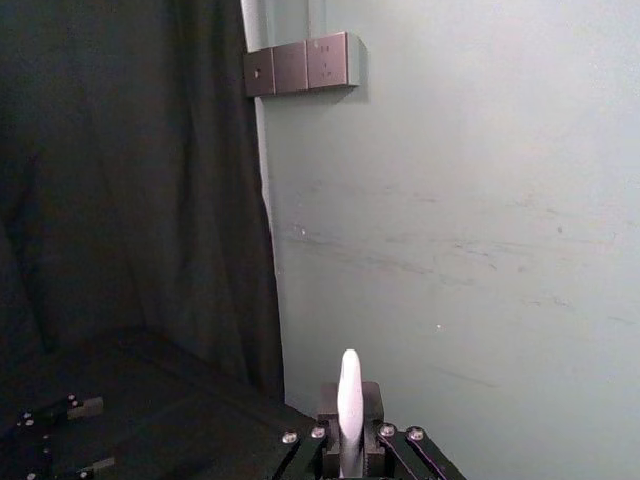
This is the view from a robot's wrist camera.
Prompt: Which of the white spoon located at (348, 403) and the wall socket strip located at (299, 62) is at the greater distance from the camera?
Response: That would be the wall socket strip.

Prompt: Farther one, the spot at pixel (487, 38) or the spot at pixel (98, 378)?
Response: The spot at pixel (98, 378).

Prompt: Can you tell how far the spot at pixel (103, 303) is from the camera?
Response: About 871 millimeters from the camera.

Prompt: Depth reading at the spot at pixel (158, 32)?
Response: The spot at pixel (158, 32) sits about 795 millimeters away.

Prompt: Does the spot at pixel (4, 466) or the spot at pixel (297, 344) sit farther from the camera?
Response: The more distant is the spot at pixel (297, 344).

